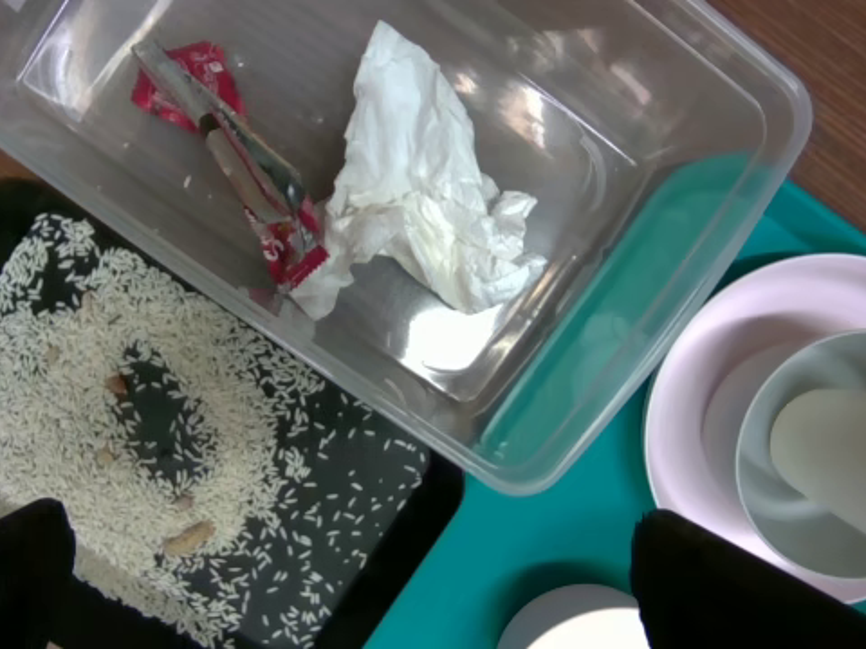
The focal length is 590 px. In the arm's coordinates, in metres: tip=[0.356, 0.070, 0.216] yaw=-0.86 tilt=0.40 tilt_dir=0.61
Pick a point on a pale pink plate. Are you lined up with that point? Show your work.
Pale pink plate: pixel (816, 296)
Going straight down, the gripper lands at: (340, 399)
Gap right in the image: about 0.255 m
Gap up in the image: about 0.039 m
Image right, in the arm's axes = (cos(yaw), sin(yaw)) = (cos(-0.86), sin(-0.86)) = (0.652, -0.758)
Image up, in the arm's axes = (-sin(yaw), cos(yaw)) = (0.758, 0.652)
Move = gap right * image right + gap up * image up = 0.255 * (0.652, -0.758) + 0.039 * (0.758, 0.652) = (0.196, -0.168) m
New position = tip + move = (0.356, 0.070) + (0.196, -0.168) = (0.552, -0.098) m
Distance to move = sqrt(0.196^2 + (-0.168)^2) = 0.258 m
Lined up (within 0.02 m)? 0.258 >= 0.02, so no
